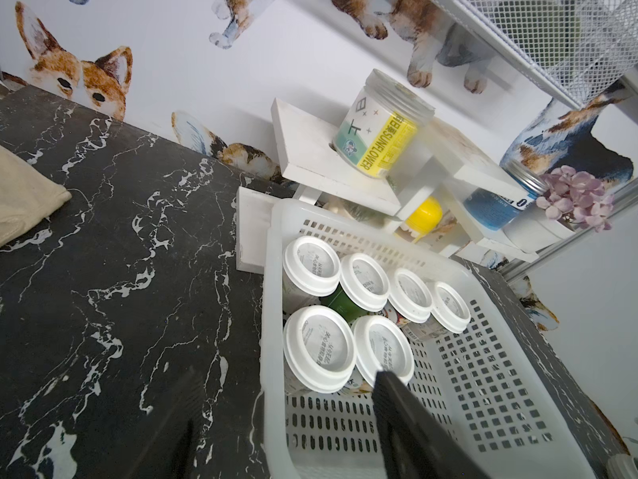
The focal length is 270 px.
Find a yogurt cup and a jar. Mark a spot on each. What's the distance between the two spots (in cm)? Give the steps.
Yogurt cup: at (318, 341), depth ≈ 24.5 cm
Jar: at (385, 117), depth ≈ 28.4 cm
Offset in the image plane ≈ 22.1 cm
Depth offset = 28.4 - 24.5 = 3.9 cm
Distance = sqrt(offset in the image plane^2 + depth offset^2) = sqrt(22.1^2 + 3.9^2) = 22.4 cm
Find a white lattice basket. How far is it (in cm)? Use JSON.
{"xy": [574, 44], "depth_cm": 30.6}
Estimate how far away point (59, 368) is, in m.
0.21
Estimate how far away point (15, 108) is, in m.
0.36
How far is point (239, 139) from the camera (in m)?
0.50
